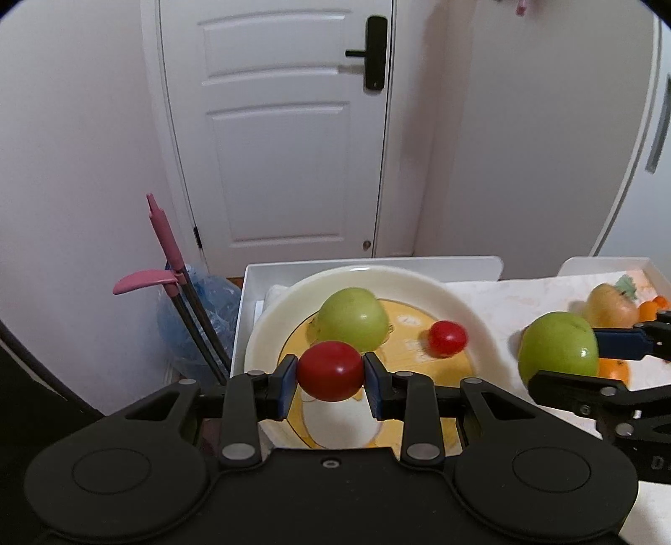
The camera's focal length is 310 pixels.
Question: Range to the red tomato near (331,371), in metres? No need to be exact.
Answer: 0.13 metres.

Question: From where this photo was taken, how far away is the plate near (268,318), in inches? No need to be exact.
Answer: The depth is 10 inches.

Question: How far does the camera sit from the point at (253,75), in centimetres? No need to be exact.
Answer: It's about 83 centimetres away.

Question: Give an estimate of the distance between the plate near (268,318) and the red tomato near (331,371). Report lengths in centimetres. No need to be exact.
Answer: Around 12 centimetres, point to point.

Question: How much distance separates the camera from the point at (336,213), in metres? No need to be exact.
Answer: About 1.25 metres.

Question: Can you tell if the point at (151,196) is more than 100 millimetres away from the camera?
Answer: yes

